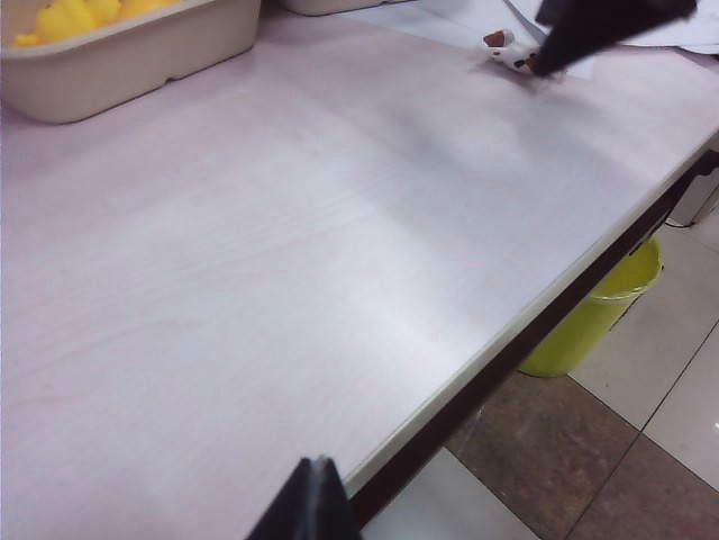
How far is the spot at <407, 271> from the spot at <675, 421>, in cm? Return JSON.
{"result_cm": 96.6}
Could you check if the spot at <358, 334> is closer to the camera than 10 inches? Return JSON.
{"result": true}
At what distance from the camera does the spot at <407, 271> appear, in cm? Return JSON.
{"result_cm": 22.1}
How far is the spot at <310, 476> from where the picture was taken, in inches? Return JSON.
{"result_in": 3.6}
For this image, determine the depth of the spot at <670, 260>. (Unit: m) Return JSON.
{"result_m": 1.233}
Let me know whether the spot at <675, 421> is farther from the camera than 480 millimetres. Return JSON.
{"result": true}
